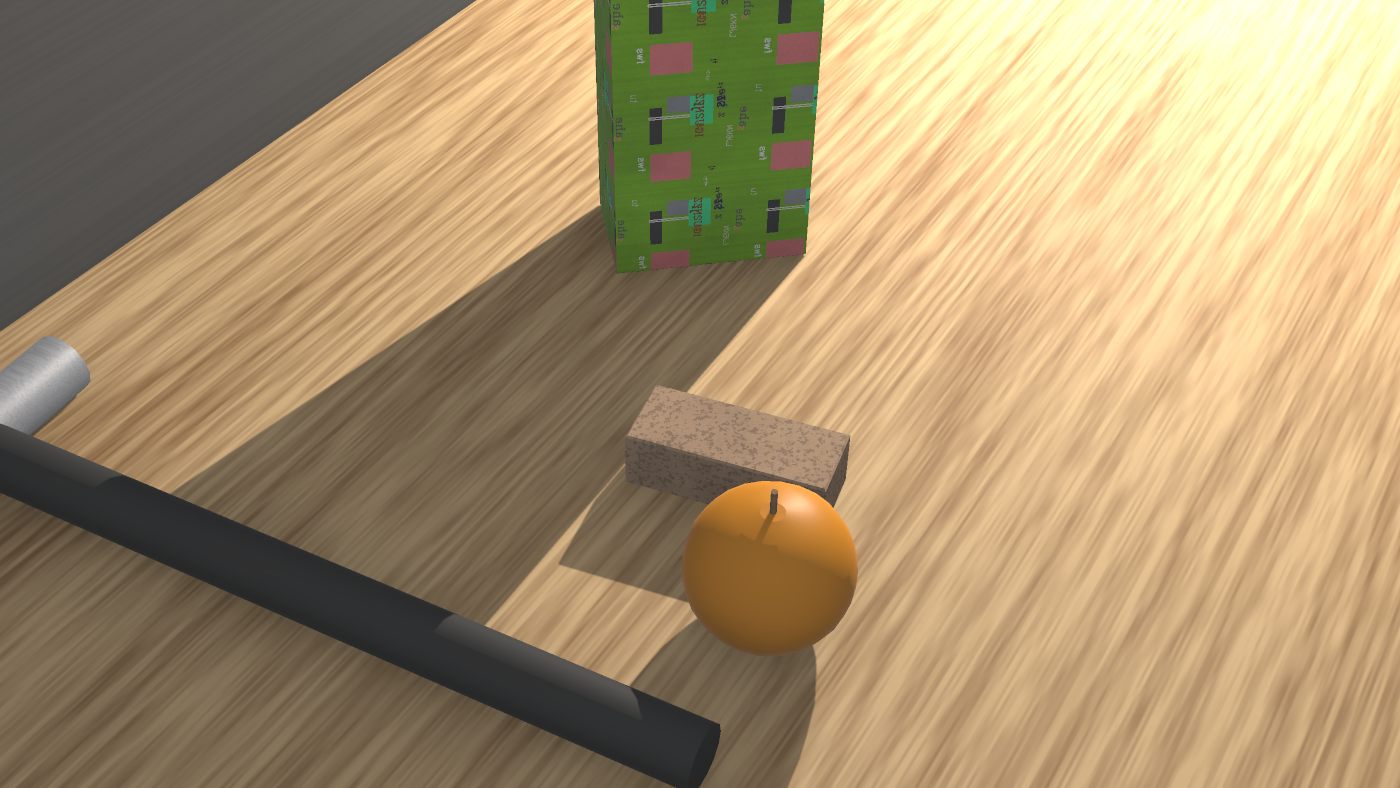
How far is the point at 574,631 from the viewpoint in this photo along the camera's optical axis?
606 millimetres

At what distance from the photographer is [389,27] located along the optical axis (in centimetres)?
88.3

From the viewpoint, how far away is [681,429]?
64.8 cm

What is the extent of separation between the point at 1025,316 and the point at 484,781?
1.089 ft

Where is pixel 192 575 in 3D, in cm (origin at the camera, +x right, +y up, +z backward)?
(-18.8, -6.7, -61.1)

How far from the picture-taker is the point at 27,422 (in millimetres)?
662

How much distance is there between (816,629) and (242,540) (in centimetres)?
21.2

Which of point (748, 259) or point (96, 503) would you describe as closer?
point (96, 503)

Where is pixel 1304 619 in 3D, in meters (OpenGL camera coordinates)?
(0.226, -0.084, -0.615)

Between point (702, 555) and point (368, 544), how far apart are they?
0.144 metres

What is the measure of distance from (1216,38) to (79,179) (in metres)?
0.607

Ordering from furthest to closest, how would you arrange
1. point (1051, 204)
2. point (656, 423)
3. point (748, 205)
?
point (1051, 204) → point (748, 205) → point (656, 423)

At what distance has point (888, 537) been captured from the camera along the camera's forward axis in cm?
64.3

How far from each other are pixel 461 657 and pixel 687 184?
26.0 cm

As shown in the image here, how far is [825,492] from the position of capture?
0.625m

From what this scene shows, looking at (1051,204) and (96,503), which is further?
(1051,204)

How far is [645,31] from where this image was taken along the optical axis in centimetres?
67.8

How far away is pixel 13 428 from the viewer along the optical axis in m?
0.653

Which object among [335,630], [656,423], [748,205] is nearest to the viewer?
[335,630]

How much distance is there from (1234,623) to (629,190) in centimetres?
31.2

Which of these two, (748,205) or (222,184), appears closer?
(748,205)

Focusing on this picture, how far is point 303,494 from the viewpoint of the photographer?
655mm

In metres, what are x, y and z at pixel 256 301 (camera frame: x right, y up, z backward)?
(-0.200, 0.042, -0.742)
